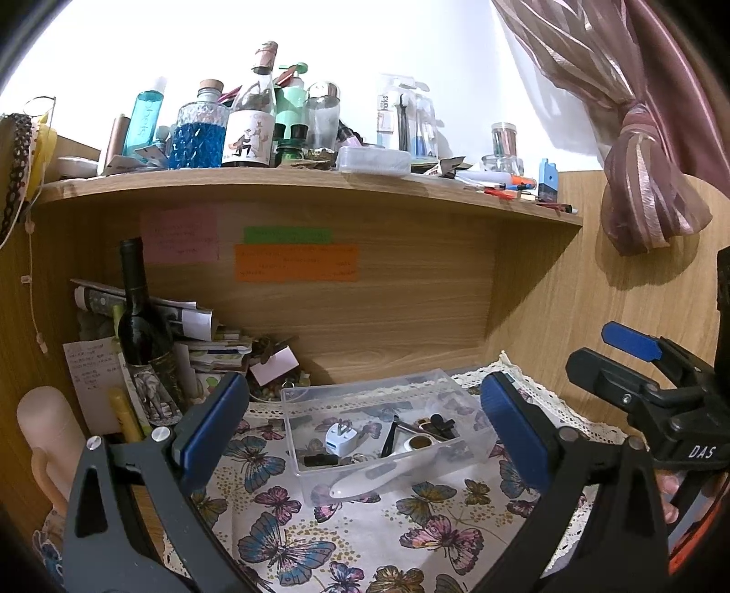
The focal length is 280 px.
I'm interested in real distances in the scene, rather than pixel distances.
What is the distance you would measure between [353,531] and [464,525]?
0.404 ft

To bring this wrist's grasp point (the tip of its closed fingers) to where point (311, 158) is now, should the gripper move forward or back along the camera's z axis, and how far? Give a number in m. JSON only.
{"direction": "forward", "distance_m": 0.115}

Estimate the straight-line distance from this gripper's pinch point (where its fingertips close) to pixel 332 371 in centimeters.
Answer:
41.0

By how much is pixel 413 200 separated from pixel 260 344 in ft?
1.033

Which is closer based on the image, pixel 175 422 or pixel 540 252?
pixel 175 422

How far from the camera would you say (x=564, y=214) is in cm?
33.3

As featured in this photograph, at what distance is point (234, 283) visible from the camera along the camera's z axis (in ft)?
1.402

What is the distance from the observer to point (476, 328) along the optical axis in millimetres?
608

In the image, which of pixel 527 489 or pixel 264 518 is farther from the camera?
pixel 527 489

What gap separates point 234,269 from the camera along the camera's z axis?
1.383ft

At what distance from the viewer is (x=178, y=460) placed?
2.16 inches

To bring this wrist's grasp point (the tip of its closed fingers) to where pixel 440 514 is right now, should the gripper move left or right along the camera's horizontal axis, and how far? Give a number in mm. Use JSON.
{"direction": "right", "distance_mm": 86}

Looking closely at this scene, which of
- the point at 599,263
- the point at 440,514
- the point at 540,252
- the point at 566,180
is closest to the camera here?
the point at 440,514

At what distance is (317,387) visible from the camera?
37.9 centimetres

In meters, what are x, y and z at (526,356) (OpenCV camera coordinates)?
(0.325, 0.124, 0.489)

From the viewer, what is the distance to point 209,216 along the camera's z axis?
1.267 feet

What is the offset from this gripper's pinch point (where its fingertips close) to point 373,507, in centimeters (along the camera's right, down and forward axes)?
(1.1, 20.9, 12.5)

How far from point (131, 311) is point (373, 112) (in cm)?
48.8

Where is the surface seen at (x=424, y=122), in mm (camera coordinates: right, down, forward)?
(106, -304, 420)

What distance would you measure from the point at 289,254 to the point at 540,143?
1.860 feet

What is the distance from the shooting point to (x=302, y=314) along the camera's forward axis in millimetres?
478

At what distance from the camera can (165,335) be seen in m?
0.260

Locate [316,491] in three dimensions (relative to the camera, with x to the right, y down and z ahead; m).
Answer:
(-0.051, 0.204, 0.237)

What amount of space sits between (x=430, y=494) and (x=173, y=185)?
0.424 m

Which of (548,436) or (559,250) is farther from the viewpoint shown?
(559,250)

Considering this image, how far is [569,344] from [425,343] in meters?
0.294

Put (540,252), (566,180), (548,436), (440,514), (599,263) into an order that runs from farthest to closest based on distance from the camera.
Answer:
(540,252) → (566,180) → (599,263) → (440,514) → (548,436)
